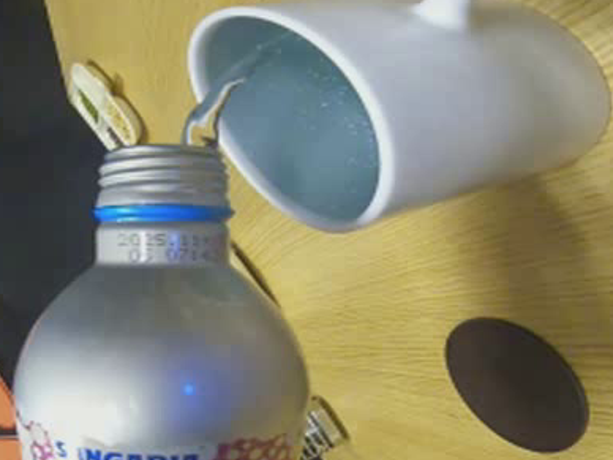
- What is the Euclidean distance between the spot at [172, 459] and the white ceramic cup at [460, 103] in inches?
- Approximately 4.2 inches
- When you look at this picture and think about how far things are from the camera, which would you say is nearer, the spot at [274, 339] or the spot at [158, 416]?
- The spot at [158, 416]
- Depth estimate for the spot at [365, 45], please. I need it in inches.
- Approximately 4.3 inches
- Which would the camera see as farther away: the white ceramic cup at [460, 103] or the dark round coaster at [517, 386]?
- The dark round coaster
